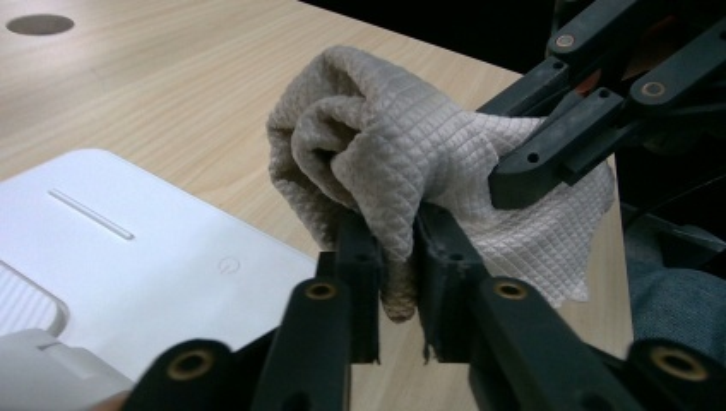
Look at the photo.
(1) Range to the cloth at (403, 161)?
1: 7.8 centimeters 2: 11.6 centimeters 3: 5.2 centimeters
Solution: 1
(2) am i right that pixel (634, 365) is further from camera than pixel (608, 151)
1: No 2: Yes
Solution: 1
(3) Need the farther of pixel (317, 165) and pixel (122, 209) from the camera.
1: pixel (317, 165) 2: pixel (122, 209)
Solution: 2
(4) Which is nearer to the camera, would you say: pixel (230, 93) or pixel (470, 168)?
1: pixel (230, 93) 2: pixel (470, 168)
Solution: 2
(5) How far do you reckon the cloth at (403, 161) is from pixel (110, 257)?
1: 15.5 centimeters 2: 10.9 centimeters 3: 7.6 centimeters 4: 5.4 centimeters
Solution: 1
